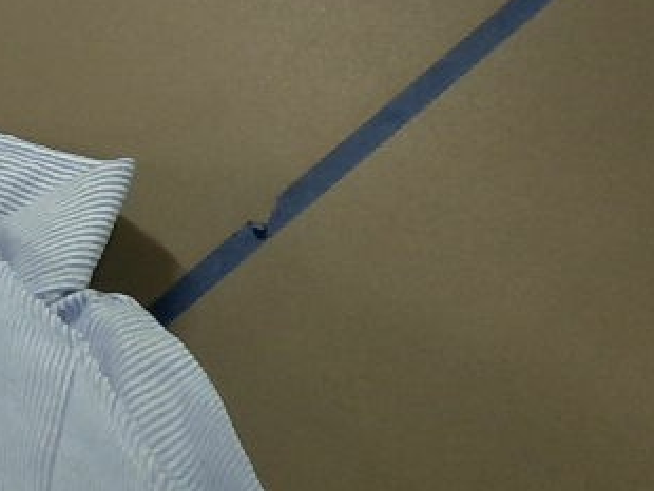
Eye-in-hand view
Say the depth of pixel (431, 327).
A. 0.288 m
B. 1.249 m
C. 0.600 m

A.

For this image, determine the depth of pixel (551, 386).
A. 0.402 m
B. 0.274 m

B.

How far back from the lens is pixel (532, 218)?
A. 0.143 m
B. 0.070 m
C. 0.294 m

C.

